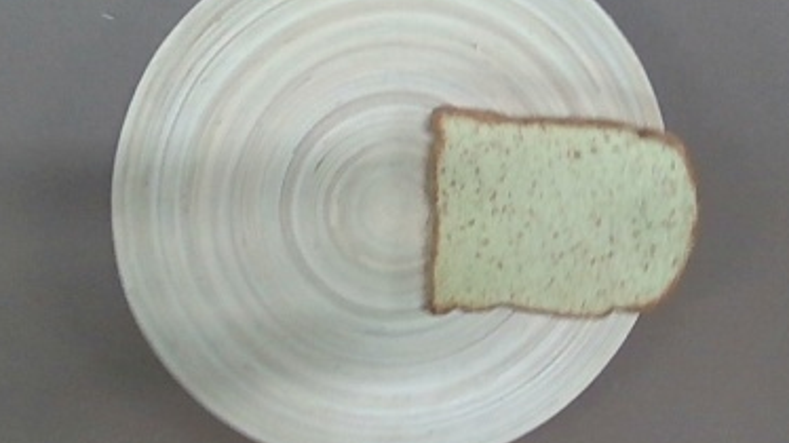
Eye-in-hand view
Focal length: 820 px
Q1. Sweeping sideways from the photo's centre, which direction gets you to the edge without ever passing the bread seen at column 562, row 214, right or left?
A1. Left.

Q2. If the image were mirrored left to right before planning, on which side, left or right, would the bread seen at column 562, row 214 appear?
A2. Left.

